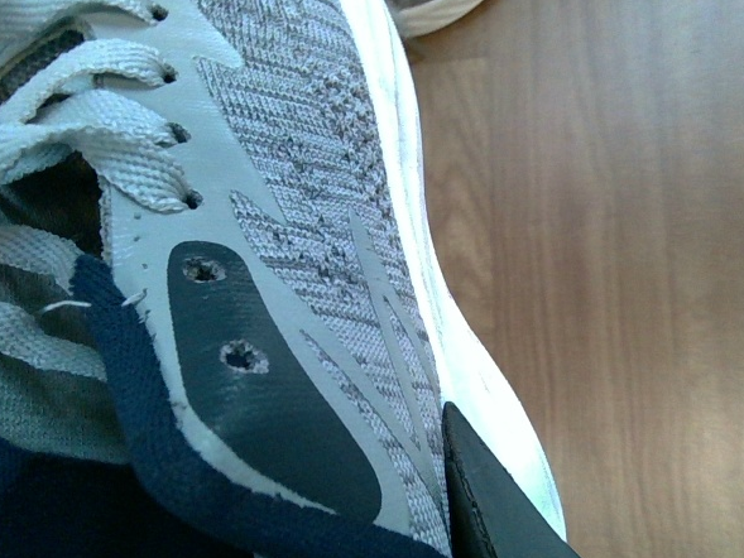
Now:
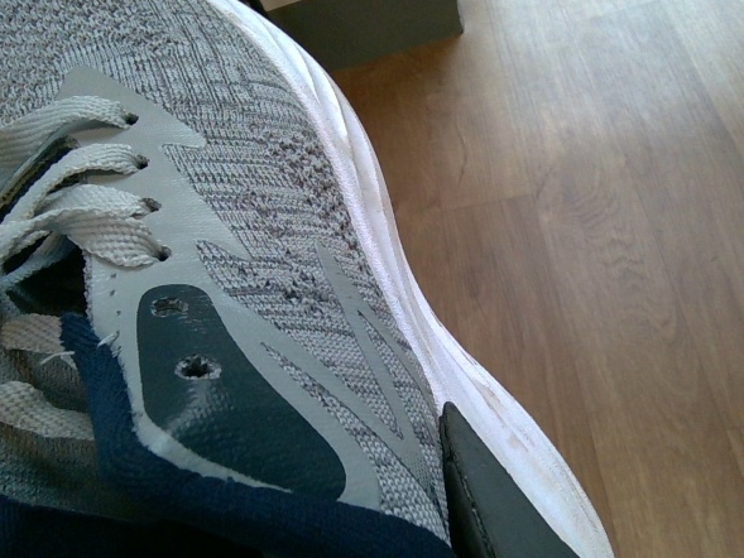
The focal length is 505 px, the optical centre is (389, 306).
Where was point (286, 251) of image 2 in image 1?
moved
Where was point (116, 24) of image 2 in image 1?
out of view
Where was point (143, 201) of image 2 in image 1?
moved
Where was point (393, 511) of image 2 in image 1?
on the gripper
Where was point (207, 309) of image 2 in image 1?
moved
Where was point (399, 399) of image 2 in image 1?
moved
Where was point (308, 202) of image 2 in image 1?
moved
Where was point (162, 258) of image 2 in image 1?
moved
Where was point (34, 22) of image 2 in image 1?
out of view
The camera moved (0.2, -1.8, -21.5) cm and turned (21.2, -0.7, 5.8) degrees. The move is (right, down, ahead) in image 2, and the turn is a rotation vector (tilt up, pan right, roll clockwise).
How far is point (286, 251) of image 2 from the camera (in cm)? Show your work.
Match in image 1: it moved, so can't triangulate
Depth by eye ≈ 8.4 cm
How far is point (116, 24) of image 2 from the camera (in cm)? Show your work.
Match in image 1: out of view, so can't triangulate
Depth by eye ≈ 12.0 cm
